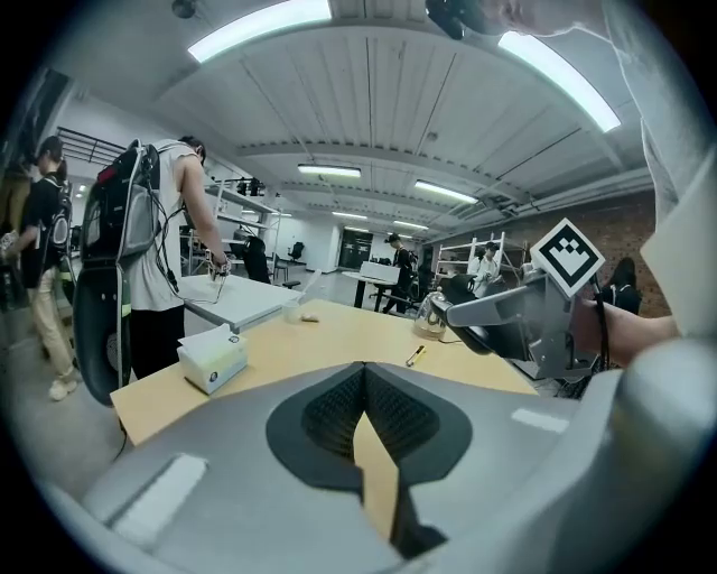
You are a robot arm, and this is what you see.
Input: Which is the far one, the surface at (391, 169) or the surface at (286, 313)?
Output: The farther one is the surface at (391, 169).
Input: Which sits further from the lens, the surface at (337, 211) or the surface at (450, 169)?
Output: The surface at (337, 211) is deeper.
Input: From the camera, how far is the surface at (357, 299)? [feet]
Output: The camera is 9ft from the surface at (357, 299).
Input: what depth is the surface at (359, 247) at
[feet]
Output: I'd say 18ft.
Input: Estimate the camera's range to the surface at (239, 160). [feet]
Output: Around 8ft.
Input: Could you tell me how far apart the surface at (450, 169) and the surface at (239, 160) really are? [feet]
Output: Just about 13ft.
